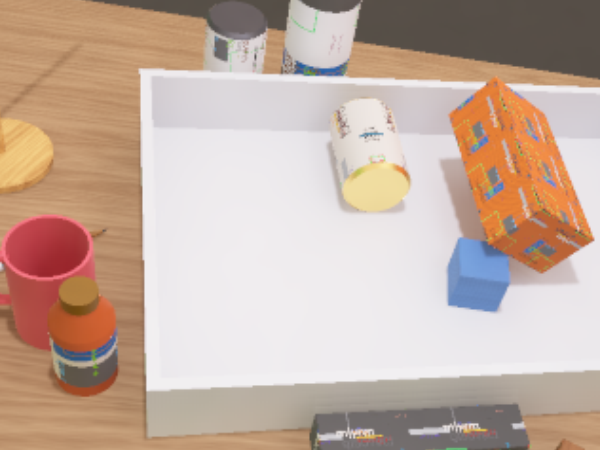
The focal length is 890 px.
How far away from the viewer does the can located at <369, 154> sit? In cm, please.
92.6
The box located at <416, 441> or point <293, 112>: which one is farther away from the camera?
point <293, 112>
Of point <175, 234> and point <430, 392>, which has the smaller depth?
point <430, 392>
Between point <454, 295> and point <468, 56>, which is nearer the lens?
point <454, 295>
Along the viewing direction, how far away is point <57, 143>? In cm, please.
98.4
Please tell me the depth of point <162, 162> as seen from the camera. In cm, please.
98.1
